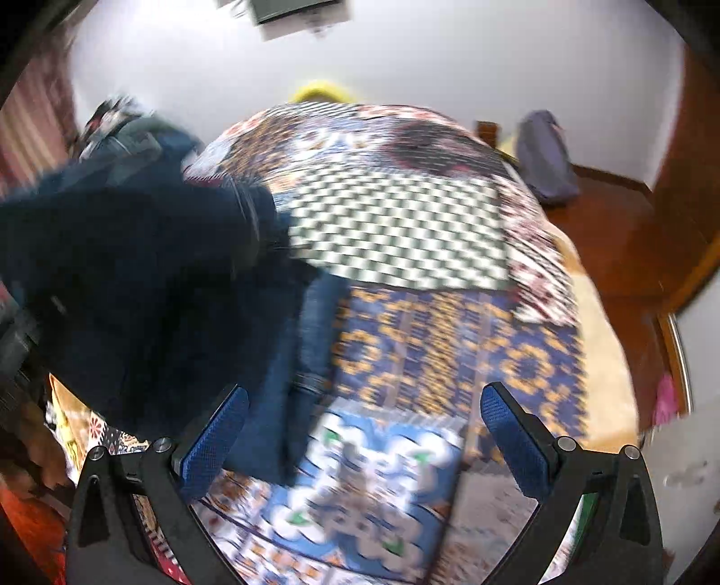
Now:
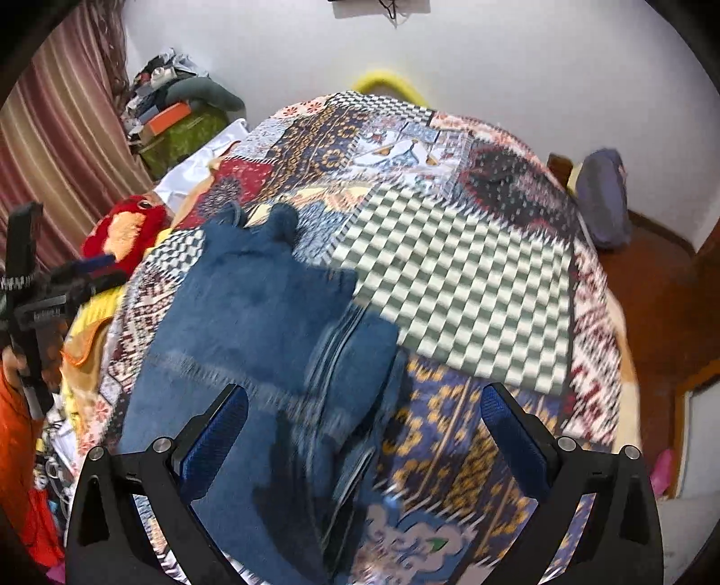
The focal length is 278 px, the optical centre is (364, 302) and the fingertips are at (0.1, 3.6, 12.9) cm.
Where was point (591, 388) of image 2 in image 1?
[534, 278]
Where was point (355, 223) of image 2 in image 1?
[295, 198]
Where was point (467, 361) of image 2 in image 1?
[408, 279]
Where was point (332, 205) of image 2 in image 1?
[274, 190]
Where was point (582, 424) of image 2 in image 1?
[535, 310]
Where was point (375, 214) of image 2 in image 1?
[311, 188]
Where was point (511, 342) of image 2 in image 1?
[447, 257]
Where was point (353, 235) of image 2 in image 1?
[293, 206]
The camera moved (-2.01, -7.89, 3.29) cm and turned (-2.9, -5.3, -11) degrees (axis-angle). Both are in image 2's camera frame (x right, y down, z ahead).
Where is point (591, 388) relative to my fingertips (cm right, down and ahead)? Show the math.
Same point in image 1: (534, 278)
Lens distortion: too large to triangulate
Estimated depth ~ 18.5 cm
Right of the camera ~ 21.3 cm
Down from the camera ~ 8.1 cm
Offset = (right, down, depth) - fingertips = (21.3, 8.1, 18.5) - (0.1, 3.6, 12.9) = (21.2, 4.5, 5.6) cm
Between the fingers? no
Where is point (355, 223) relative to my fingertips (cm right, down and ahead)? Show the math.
Same point in image 1: (295, 198)
Lens distortion: too large to triangulate
Estimated depth ~ 30.7 cm
Right of the camera ~ -1.0 cm
Down from the camera ~ -8.9 cm
Offset = (right, down, depth) - fingertips = (-1.0, -8.9, 30.7) - (0.1, 3.6, 12.9) = (-1.1, -12.5, 17.8) cm
Between the fingers? no
